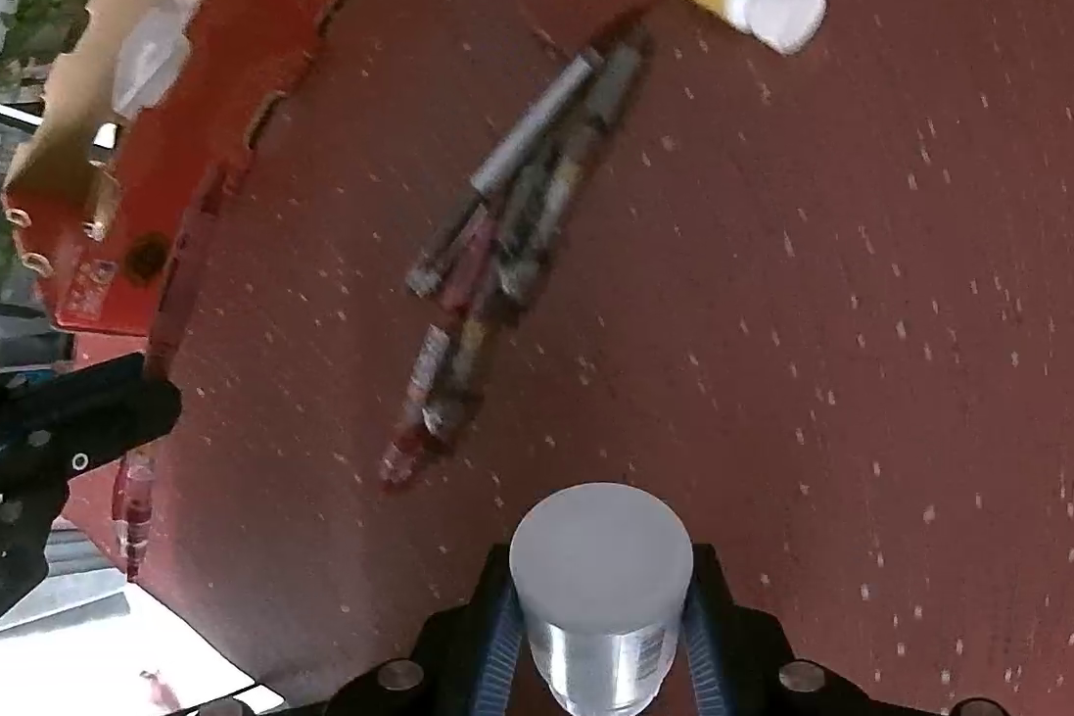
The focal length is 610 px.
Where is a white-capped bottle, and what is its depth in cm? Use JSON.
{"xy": [600, 590], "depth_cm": 9.9}
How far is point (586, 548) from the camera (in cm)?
10.5
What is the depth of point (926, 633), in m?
0.194
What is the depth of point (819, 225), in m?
0.208
